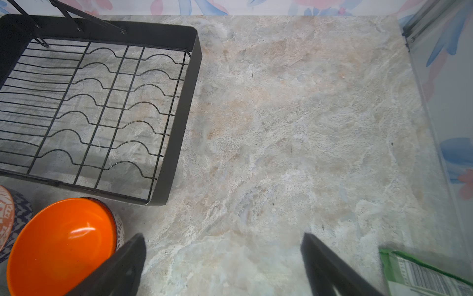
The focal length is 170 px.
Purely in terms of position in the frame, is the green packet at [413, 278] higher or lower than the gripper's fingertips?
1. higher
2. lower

2

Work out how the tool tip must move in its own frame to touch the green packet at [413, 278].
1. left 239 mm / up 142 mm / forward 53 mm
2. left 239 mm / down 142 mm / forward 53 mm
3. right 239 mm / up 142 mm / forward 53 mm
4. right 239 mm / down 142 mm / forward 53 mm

4

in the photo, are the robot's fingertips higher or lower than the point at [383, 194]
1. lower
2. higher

1

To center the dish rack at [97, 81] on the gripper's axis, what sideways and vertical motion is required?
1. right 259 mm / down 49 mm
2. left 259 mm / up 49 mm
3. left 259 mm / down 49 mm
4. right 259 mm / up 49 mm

2

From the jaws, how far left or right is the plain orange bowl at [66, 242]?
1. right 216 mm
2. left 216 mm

2

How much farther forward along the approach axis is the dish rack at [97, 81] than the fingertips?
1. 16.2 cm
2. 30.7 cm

2

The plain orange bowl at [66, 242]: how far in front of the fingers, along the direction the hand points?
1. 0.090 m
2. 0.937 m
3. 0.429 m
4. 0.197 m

1

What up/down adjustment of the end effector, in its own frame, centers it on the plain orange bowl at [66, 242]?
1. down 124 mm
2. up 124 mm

1

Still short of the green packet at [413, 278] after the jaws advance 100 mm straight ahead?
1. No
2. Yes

1

